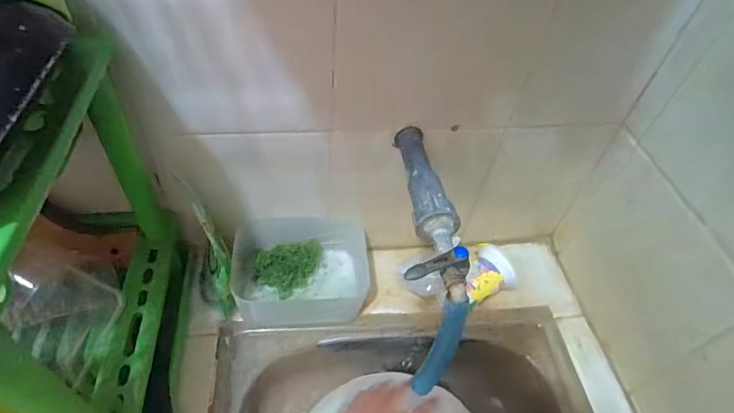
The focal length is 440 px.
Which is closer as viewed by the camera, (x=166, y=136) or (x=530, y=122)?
(x=166, y=136)

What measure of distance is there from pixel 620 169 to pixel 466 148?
0.18 m

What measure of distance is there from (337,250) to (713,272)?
409 millimetres

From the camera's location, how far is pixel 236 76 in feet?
1.34

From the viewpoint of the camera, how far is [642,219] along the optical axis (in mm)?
503

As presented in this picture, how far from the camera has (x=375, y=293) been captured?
0.59 m

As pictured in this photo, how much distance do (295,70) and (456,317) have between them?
26.4 cm

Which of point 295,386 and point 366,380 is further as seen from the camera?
point 295,386

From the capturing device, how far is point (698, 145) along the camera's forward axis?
43.2 cm

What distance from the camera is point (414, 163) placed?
1.456ft

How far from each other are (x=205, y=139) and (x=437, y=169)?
0.26 meters

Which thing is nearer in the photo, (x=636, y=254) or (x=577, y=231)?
(x=636, y=254)

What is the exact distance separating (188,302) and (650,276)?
1.767ft

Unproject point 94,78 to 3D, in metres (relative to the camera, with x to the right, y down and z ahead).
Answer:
(-0.200, -0.094, 0.312)

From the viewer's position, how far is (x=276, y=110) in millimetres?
442

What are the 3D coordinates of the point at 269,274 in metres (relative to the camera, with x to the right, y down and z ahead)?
(-0.125, 0.087, 0.560)

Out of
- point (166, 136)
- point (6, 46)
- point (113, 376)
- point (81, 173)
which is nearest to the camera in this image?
point (6, 46)

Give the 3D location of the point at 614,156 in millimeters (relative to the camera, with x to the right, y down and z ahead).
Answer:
(297, -61, 539)

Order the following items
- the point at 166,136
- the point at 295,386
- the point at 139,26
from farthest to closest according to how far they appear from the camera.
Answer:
the point at 295,386 > the point at 166,136 > the point at 139,26

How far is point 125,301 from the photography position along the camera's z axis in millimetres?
439

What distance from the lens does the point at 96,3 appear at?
336 mm

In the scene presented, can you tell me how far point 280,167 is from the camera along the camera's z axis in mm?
506

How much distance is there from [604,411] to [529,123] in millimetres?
348
